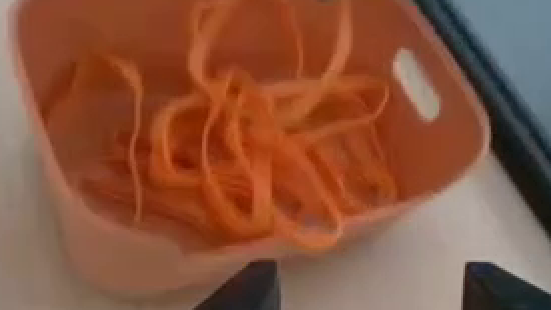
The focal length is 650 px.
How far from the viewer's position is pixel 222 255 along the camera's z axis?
7.65 inches

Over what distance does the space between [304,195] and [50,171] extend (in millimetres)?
101

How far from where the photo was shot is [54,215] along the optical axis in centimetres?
22.7

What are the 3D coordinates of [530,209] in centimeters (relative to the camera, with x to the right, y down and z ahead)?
(12.2, 2.6, 30.4)

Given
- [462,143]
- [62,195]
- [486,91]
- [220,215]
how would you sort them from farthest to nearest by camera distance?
[486,91]
[462,143]
[220,215]
[62,195]

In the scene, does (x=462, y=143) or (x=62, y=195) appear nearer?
(x=62, y=195)

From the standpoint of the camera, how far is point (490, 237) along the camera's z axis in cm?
28.6

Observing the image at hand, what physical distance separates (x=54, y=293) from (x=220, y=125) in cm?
8.0

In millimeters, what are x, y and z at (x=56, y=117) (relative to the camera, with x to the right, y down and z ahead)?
(-78, -13, 237)

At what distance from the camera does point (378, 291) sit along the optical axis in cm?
25.1

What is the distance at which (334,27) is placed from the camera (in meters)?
0.277

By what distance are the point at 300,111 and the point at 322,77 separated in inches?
1.15

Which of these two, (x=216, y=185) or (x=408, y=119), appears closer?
(x=216, y=185)

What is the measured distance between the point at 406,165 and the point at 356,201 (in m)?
0.026

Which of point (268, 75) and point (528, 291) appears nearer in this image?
point (528, 291)

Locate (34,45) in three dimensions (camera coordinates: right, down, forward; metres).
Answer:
(-0.075, -0.034, 0.207)

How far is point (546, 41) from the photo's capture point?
1.973 meters

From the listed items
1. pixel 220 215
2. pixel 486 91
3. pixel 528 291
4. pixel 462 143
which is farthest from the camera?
pixel 486 91

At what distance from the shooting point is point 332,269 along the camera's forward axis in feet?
0.823

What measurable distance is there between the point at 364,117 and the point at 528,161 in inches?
3.39

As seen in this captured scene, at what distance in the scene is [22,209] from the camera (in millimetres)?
225

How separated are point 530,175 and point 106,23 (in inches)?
7.96

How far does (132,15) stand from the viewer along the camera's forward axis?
0.229m
